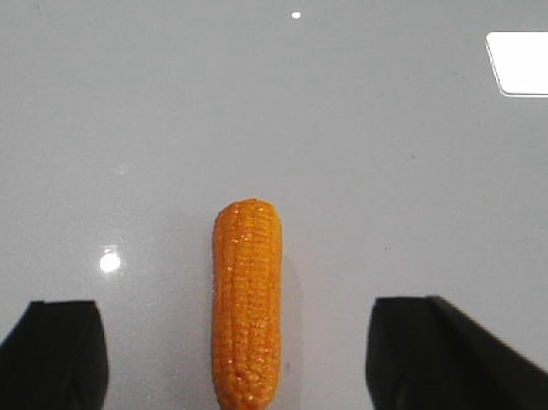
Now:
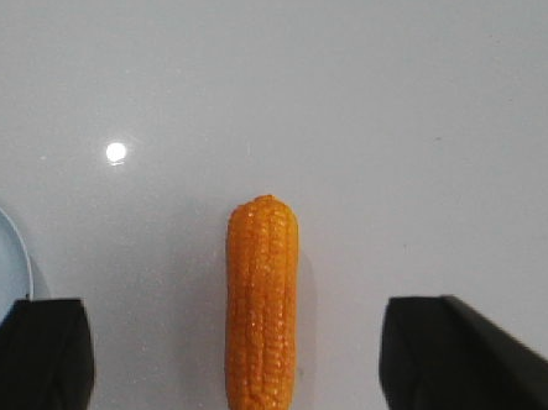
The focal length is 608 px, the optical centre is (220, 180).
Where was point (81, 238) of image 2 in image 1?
[73, 250]
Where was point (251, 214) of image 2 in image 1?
[237, 210]
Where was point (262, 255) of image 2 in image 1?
[247, 243]
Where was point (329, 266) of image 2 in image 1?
[313, 268]
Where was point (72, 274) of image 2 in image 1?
[64, 282]
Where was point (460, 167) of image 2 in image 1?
[434, 179]
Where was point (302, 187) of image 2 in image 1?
[285, 199]
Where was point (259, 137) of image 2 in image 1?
[244, 158]
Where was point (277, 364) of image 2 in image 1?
[262, 344]
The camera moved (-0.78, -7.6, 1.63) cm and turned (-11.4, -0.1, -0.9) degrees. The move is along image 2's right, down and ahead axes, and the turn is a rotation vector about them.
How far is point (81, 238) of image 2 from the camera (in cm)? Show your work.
Match in image 1: (73, 250)
Lens distortion: small
Corrected for the turn = (73, 250) rotated by (11.4, 0.1, 0.9) degrees = (74, 126)
Disparity in y = 126 − 238 = -112 px
Pixels from centre = 126 − 180 = -54 px
Depth = (focal length × move down − pixels from centre × move ahead) / disparity = (608 × (-7.6) − (-54) × 1.63) / (-112) = (-4620.8 − (-88.02)) / (-112) = -4532.78 / (-112) = 40.5 cm
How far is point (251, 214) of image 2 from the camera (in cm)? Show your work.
Match in image 1: (237, 210)
Lens distortion: small
Corrected for the turn = (237, 210) rotated by (11.4, 0.1, 0.9) degrees = (239, 89)
Disparity in y = 89 − 214 = -125 px
Pixels from centre = 89 − 180 = -91 px
Depth = (focal length × move down − pixels from centre × move ahead) / disparity = (608 × (-7.6) − (-91) × 1.63) / (-125) = (-4620.8 − (-148.33)) / (-125) = -4472.47 / (-125) = 35.8 cm
